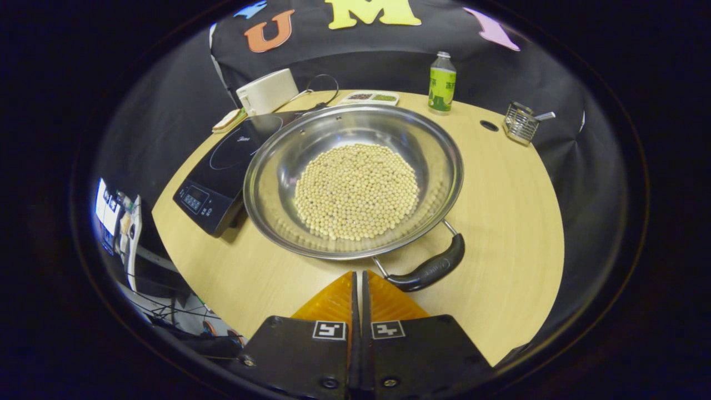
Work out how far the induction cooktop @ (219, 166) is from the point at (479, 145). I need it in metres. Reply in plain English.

A straight line from the induction cooktop @ (219, 166) to the point at (479, 145) would be 0.540 metres long.

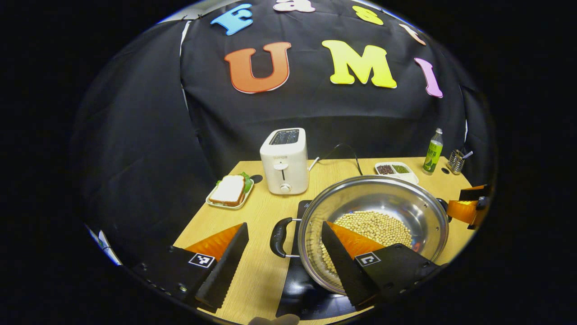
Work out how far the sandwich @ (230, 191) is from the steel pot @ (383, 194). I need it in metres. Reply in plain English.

A straight line from the sandwich @ (230, 191) to the steel pot @ (383, 194) would be 0.394 metres long.

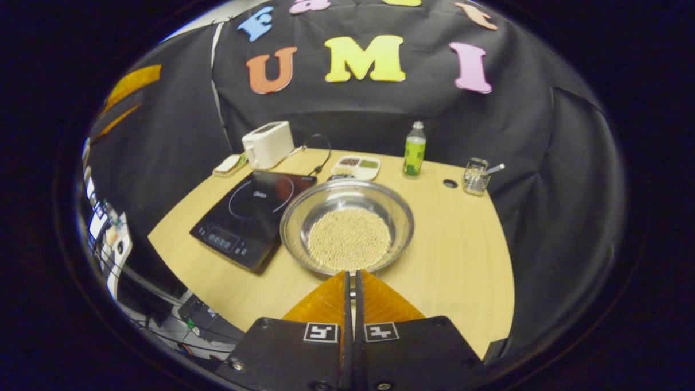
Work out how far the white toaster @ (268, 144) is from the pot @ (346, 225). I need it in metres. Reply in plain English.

A straight line from the white toaster @ (268, 144) to the pot @ (346, 225) would be 0.474 metres long.

